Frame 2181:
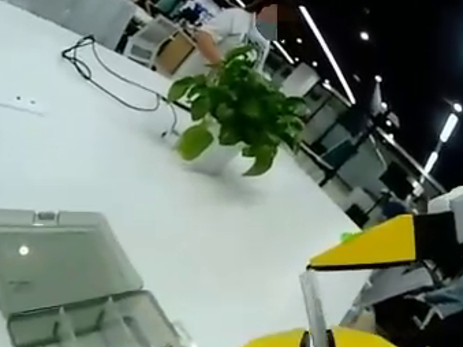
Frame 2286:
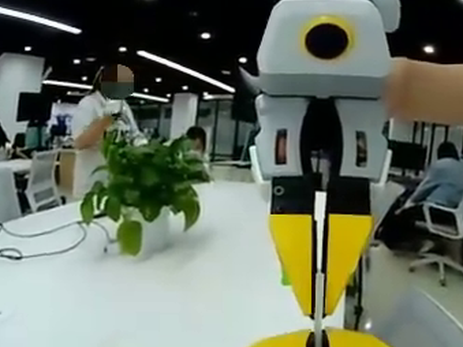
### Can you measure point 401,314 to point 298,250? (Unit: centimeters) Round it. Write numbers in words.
Twenty-seven centimetres.

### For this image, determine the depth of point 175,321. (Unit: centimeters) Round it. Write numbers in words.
Forty-five centimetres.

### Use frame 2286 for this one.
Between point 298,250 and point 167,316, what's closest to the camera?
Point 298,250.

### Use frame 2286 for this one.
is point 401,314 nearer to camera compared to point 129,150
Yes.

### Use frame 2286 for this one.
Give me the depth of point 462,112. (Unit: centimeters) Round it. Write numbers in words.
Twenty-four centimetres.

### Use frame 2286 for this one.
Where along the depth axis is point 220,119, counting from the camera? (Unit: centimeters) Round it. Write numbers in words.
Five hundred fifty-three centimetres.

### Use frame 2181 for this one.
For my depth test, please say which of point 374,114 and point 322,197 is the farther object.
Point 374,114.

